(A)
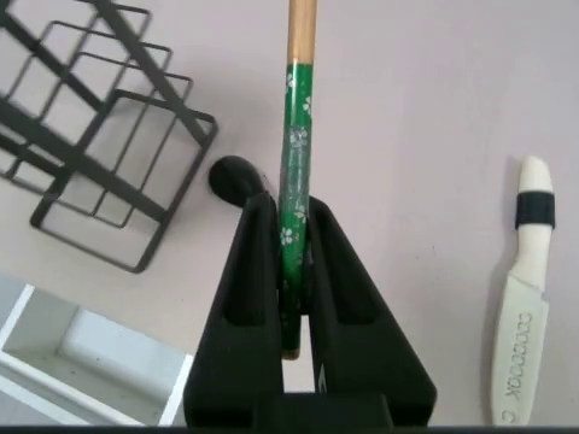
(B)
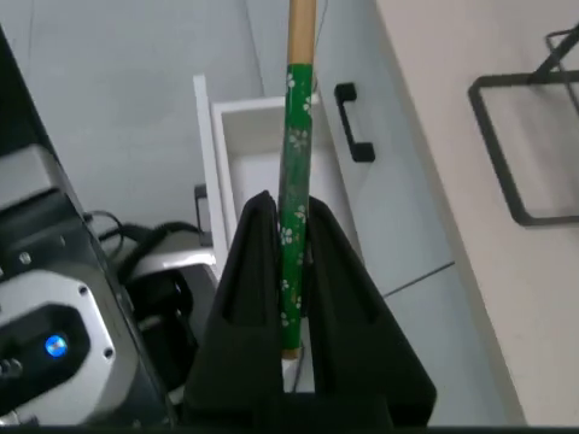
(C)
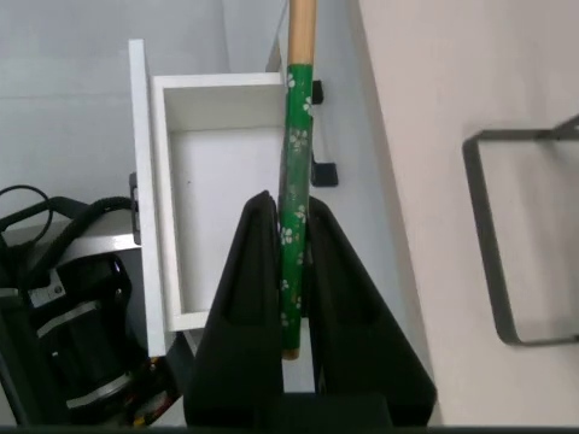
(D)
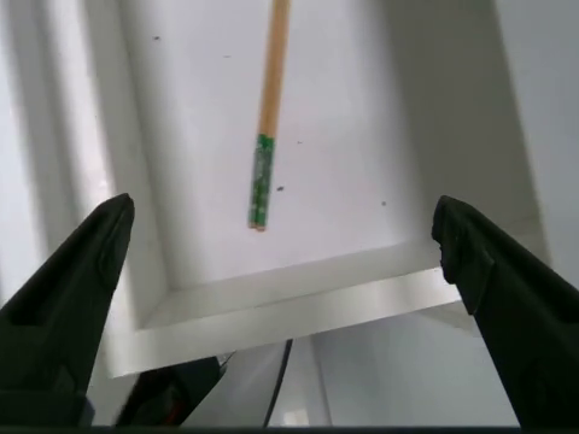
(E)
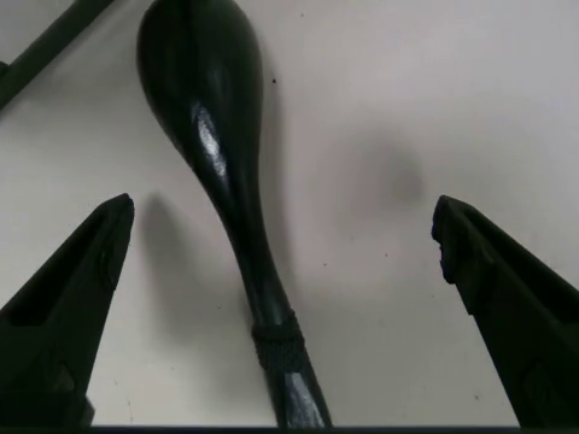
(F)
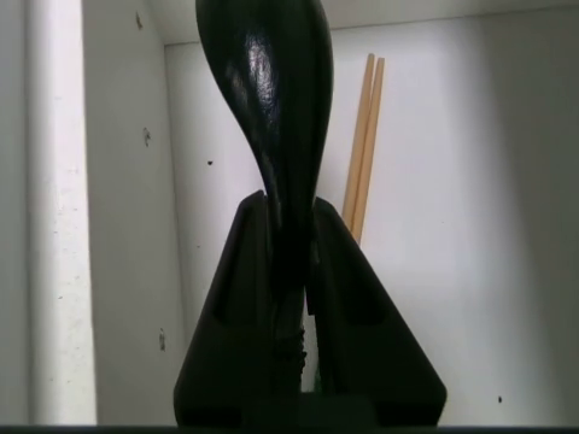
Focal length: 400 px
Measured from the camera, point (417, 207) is 24 centimeters away.
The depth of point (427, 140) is 25 centimeters.
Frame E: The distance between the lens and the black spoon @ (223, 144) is 10 centimeters.
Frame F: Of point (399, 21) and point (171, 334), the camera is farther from point (399, 21).
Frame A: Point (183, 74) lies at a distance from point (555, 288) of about 35 centimeters.
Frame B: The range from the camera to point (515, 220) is 27 centimeters.
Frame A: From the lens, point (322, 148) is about 33 centimeters away.
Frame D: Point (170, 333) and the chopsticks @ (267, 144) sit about 18 centimeters from each other.
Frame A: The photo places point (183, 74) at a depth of 37 centimeters.
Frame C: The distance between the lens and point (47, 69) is 98 centimeters.
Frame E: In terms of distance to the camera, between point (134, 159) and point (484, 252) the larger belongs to point (134, 159).
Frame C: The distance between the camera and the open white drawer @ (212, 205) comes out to 61 centimeters.
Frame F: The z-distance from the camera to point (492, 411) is 23 centimeters.
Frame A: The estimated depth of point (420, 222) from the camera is 31 centimeters.
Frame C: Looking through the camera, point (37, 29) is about 100 centimeters away.
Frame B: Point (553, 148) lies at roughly 30 centimeters from the camera.
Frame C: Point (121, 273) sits 75 centimeters from the camera.
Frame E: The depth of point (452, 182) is 14 centimeters.
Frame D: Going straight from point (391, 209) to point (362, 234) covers 3 centimeters.
